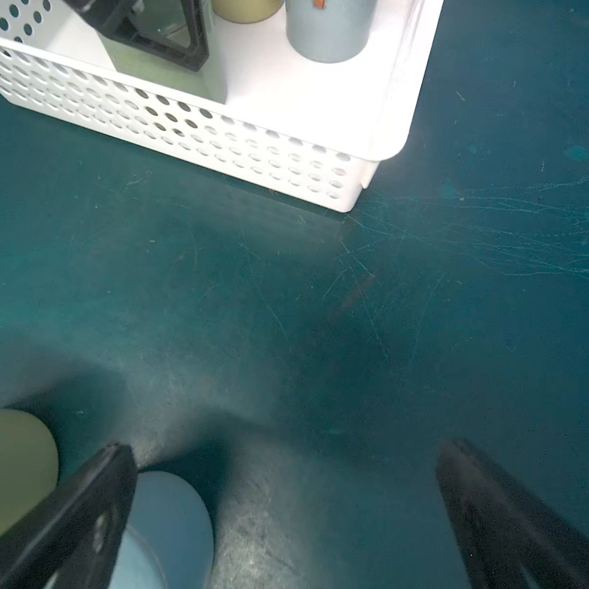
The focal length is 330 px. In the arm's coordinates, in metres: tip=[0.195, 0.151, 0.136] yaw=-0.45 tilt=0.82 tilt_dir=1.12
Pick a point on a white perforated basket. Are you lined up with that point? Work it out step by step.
White perforated basket: at (347, 115)
Going straight down, the gripper lands at: (281, 439)
Offset right in the image ~ 0.057 m
Offset up in the image ~ 0.247 m
Image right, in the arm's axes = (cos(yaw), sin(yaw)) = (cos(-0.45), sin(-0.45)) = (0.900, -0.435)
Image up, in the arm's axes = (-sin(yaw), cos(yaw)) = (0.435, 0.900)
Move = offset right * image right + offset up * image up = 0.057 * (0.900, -0.435) + 0.247 * (0.435, 0.900) = (0.159, 0.198) m
New position = tip + move = (0.195, 0.151) + (0.159, 0.198) = (0.354, 0.349) m
Distance to move = sqrt(0.159**2 + 0.198**2) = 0.254 m
Lined up (within 0.02 m)? 0.254 >= 0.02, so no
